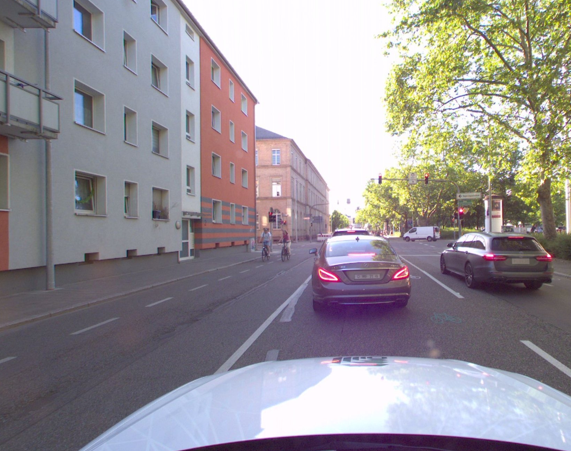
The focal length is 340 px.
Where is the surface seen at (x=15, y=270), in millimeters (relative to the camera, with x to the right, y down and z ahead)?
(-6601, 1130, 10162)

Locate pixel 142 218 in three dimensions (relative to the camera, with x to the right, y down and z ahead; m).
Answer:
(-5.35, -0.28, 14.76)

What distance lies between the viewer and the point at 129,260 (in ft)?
46.8

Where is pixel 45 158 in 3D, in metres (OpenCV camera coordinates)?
(-6.30, -1.81, 10.82)

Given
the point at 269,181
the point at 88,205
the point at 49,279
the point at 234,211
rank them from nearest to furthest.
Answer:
1. the point at 49,279
2. the point at 88,205
3. the point at 234,211
4. the point at 269,181

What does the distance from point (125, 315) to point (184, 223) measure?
11.8m

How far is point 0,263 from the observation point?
31.6 feet

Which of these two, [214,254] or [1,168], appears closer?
[1,168]

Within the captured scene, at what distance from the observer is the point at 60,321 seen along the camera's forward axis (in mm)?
7340

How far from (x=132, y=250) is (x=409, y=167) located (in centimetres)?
4054

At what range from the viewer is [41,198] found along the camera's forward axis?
10.7 meters

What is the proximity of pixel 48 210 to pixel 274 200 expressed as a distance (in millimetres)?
35803

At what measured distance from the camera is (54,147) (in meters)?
11.1

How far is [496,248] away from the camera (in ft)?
23.4

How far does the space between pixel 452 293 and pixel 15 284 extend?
35.8ft

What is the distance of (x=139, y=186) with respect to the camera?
14615 millimetres

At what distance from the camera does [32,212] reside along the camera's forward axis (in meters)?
10.4

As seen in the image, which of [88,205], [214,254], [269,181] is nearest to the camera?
[88,205]

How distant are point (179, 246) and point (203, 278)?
4990 mm

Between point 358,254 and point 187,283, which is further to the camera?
point 187,283

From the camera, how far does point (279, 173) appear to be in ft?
151

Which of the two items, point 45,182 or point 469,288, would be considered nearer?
point 469,288

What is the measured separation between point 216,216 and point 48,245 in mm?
11882
